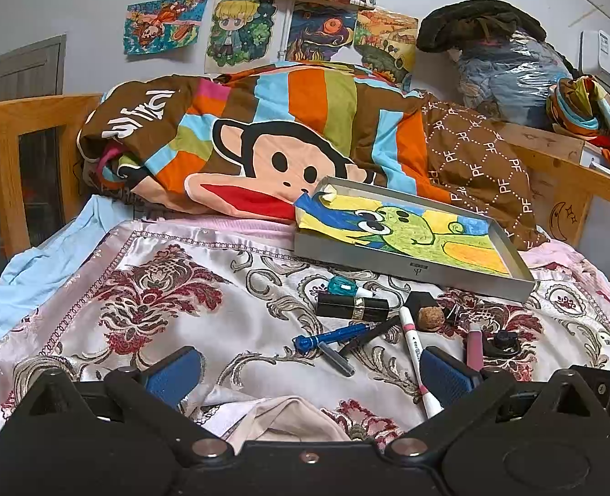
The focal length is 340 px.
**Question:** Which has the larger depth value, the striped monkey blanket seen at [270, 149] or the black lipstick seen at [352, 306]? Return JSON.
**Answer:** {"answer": "striped monkey blanket"}

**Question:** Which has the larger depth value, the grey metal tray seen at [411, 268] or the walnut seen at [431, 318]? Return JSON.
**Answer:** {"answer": "grey metal tray"}

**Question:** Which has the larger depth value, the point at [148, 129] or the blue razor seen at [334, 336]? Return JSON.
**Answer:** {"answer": "point at [148, 129]"}

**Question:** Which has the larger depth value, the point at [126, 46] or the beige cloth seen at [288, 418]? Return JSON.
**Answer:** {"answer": "point at [126, 46]"}

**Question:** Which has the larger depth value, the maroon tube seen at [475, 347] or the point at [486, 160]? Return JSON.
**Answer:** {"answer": "point at [486, 160]"}

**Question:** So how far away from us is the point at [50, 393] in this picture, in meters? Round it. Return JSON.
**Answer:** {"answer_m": 0.07}

